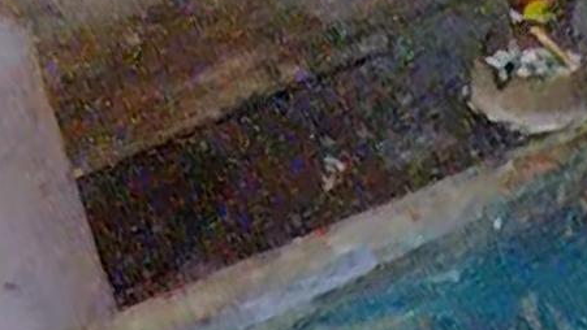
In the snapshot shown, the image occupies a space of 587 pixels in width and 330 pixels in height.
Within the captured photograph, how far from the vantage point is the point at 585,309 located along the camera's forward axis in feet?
1.716

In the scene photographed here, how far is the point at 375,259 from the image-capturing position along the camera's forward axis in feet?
1.721

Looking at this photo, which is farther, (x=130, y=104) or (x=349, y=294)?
(x=130, y=104)

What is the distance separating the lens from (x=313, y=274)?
1.684 feet

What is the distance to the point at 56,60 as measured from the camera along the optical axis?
595 millimetres

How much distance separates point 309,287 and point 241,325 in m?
0.042

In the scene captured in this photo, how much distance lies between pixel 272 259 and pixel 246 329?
0.040m

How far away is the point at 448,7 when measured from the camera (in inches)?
39.05

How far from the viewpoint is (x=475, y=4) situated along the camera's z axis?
3.302ft

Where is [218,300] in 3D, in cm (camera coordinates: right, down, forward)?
(-3.8, 6.9, 49.1)

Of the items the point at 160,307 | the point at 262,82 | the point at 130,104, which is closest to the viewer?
the point at 160,307

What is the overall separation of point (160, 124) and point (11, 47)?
0.198 m

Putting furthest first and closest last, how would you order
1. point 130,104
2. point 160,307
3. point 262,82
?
point 262,82
point 130,104
point 160,307

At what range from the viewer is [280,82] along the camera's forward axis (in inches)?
29.53

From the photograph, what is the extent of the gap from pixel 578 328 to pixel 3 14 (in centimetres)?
33.9

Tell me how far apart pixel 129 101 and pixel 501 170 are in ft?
0.846

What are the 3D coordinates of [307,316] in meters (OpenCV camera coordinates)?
(0.008, 0.080, 0.511)

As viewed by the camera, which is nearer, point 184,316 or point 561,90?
point 184,316

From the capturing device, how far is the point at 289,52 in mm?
817

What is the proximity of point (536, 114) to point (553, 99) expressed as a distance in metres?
0.018

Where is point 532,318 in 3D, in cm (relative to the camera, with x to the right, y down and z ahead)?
(12.9, 8.3, 52.2)

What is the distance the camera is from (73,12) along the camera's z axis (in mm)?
604

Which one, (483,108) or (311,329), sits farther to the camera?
(483,108)
